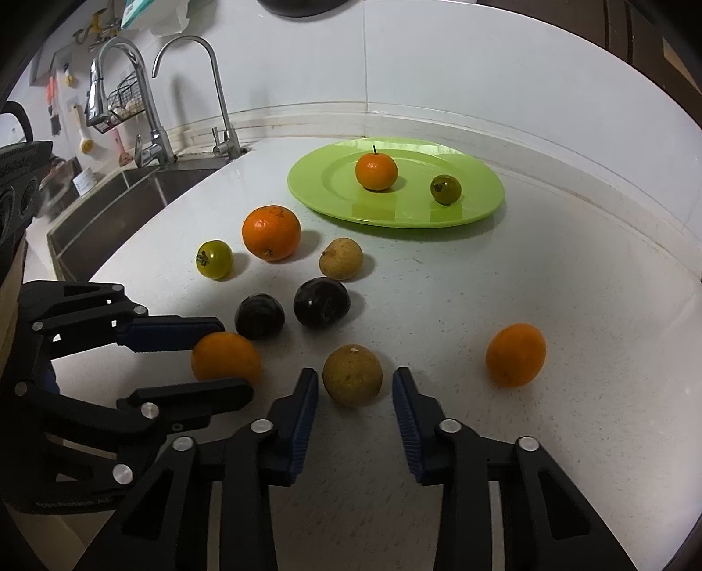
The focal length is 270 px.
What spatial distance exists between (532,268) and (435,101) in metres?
0.28

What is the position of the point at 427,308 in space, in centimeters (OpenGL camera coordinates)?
(4.4, -0.4, -16.0)

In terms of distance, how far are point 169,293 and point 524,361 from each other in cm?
24.0

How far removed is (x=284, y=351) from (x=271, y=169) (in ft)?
0.90

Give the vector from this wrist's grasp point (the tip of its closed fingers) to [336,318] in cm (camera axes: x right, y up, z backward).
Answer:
(-1.1, 2.8, -1.4)

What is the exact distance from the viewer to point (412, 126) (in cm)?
32.7

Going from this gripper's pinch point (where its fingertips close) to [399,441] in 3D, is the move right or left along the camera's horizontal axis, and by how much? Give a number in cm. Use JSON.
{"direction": "right", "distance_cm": 2.0}

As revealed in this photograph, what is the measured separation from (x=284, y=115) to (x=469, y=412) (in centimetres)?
50.8

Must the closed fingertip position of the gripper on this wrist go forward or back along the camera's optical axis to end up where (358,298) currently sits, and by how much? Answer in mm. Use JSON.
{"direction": "forward", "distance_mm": 38}

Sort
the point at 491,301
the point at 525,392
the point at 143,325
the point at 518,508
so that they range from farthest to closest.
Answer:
the point at 491,301 > the point at 525,392 > the point at 143,325 > the point at 518,508

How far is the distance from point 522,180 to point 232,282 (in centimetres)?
36.3

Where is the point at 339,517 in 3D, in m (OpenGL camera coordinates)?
(-0.007, -0.093, -0.090)

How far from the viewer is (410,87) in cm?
29.1

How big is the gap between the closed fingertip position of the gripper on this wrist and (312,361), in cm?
2.7

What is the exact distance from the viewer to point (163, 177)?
16.34 inches

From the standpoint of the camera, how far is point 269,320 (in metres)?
0.14

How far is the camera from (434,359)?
138 mm

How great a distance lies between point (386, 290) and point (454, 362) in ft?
0.20

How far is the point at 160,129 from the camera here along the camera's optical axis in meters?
0.41

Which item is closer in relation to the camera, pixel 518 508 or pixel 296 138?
pixel 518 508

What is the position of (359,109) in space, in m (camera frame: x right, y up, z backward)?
(0.007, 0.304, -0.347)

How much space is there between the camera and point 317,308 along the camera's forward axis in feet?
0.45

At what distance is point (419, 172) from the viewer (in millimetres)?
270

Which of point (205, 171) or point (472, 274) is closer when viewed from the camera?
point (472, 274)

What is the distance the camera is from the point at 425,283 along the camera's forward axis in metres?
0.17

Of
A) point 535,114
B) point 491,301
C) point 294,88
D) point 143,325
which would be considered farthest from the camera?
point 294,88

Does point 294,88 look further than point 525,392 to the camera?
Yes
